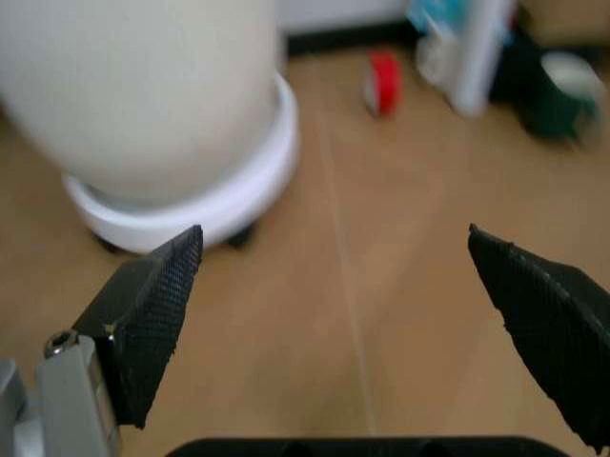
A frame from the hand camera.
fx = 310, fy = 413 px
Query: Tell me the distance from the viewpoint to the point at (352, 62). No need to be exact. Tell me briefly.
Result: 820 mm.
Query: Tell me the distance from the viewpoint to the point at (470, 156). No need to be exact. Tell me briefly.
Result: 594 mm.
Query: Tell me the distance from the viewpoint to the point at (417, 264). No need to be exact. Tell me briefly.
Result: 479 mm.
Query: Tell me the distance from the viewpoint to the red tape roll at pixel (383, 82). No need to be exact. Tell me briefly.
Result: 626 mm.
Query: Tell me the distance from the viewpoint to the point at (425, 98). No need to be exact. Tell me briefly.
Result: 708 mm.
